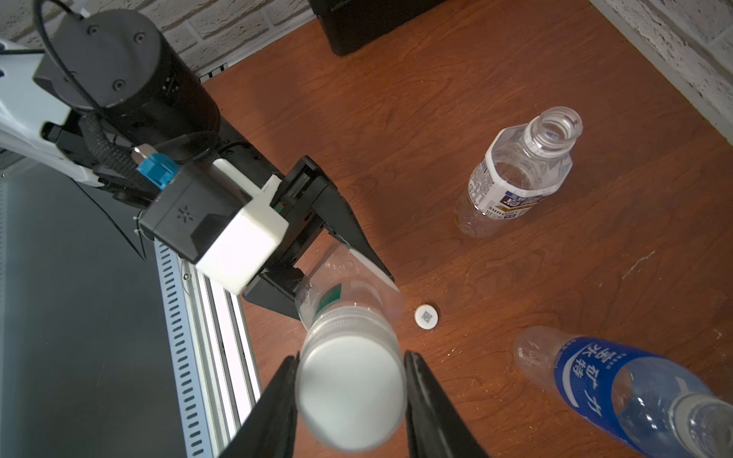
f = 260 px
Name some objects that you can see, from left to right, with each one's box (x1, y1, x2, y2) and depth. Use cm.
small white bottle cap: [415, 304, 438, 330], 34.5 cm
clear open plastic bottle: [455, 106, 583, 237], 19.8 cm

